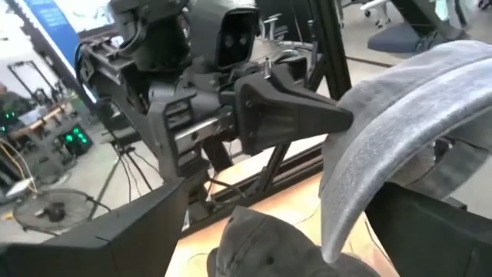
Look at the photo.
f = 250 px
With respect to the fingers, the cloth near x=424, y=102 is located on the right.
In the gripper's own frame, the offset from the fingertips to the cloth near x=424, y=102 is 0.069 m to the right, 0.034 m up and 0.013 m forward.
